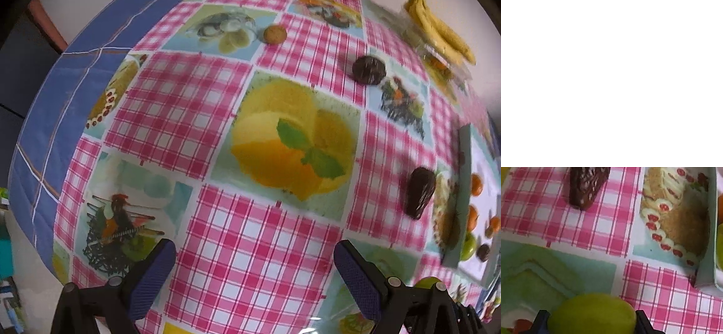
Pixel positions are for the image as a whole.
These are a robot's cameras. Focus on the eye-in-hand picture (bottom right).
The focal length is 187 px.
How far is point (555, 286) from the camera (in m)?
0.137
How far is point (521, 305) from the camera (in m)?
0.135
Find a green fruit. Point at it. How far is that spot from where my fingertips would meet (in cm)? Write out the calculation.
Where the fingertips would meet: at (591, 317), depth ≈ 12.9 cm
Green fruit: at (590, 333), depth ≈ 9.4 cm
Forward = object depth − fingertip depth = 9.4 − 12.9 = -3.5 cm
Right of the fingertips ≈ -0.1 cm
Down from the fingertips ≈ -0.2 cm
Distance = √(forward² + right² + down²) = √((-3.5)² + (-0.1)² + (-0.2)²) = 3.5 cm
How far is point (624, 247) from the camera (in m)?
0.141
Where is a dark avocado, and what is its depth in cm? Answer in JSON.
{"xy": [588, 178], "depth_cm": 12.8}
